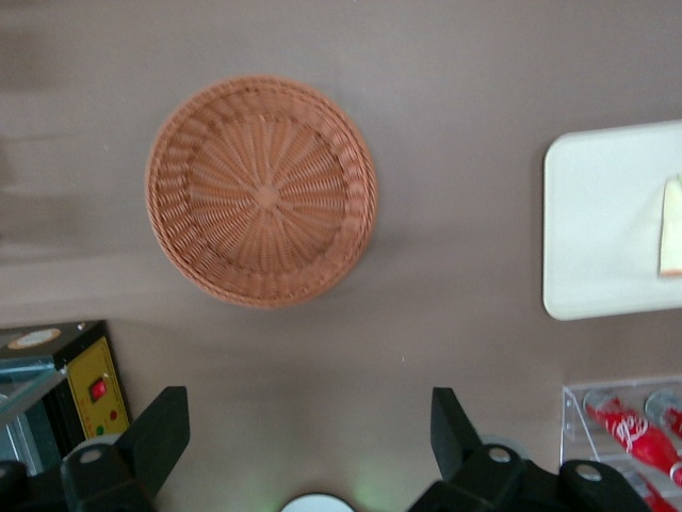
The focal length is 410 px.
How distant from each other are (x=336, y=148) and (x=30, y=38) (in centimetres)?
41.4

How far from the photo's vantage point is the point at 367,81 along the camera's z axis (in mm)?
539

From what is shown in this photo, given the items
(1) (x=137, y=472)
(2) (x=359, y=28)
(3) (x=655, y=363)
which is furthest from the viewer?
(3) (x=655, y=363)

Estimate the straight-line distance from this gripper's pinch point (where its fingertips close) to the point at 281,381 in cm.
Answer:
51.5

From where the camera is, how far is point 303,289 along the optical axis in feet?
1.832

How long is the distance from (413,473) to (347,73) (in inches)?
24.97

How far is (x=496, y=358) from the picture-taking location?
0.642 metres

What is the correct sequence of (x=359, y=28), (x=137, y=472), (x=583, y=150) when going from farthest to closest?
(x=583, y=150) > (x=359, y=28) > (x=137, y=472)

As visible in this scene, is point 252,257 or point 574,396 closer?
point 252,257

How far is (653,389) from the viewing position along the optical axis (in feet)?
2.131

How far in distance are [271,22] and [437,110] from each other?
241mm

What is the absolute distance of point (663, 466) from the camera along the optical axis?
1.708 feet

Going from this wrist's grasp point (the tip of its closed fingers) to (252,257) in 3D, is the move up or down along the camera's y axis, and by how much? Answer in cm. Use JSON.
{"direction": "up", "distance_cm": 5.8}

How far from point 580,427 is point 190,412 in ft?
2.083

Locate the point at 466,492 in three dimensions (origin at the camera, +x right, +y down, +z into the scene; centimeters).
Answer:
(2.5, 4.8, 8.5)

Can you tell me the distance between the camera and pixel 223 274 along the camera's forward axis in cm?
57.1

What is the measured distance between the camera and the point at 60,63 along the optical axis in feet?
1.754

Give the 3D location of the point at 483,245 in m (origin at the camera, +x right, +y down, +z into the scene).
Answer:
(0.201, -0.023, 0.596)

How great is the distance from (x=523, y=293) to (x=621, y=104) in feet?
0.935

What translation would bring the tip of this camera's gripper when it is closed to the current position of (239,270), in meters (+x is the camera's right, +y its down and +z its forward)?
(-0.135, -0.040, 0.419)

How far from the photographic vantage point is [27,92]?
544 mm

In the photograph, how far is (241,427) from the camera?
2.213 feet

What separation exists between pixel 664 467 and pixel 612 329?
0.625ft

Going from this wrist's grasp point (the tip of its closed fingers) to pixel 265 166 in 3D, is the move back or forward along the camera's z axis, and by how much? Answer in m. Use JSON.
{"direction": "forward", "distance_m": 0.394}

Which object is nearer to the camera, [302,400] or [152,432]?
[152,432]

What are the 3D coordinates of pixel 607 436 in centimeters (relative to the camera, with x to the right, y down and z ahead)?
(42.5, 28.2, 66.2)
